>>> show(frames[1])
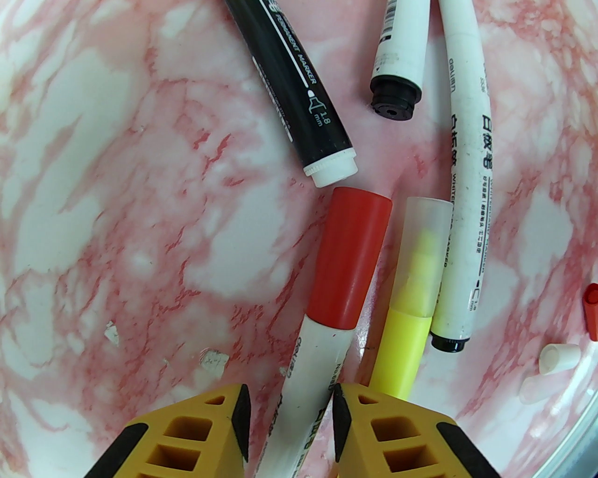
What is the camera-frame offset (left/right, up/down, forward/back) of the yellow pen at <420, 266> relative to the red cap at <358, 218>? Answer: right by 0.8 inches, down by 0.5 inches, forward by 0.2 inches
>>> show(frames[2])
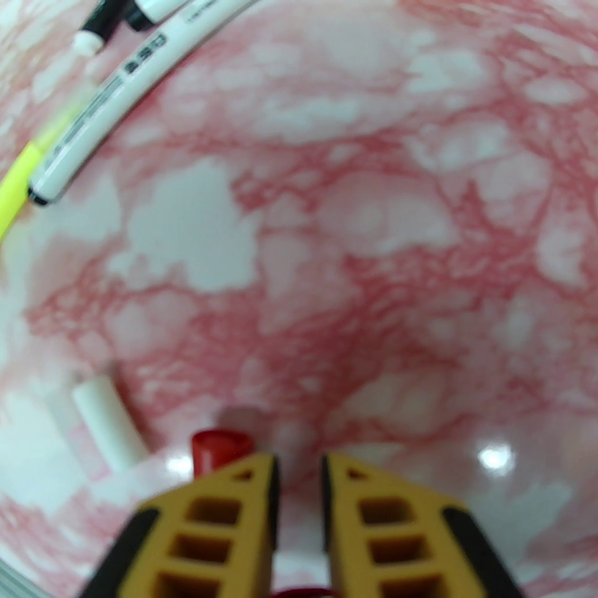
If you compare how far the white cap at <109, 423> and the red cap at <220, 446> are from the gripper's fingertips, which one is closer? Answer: the red cap
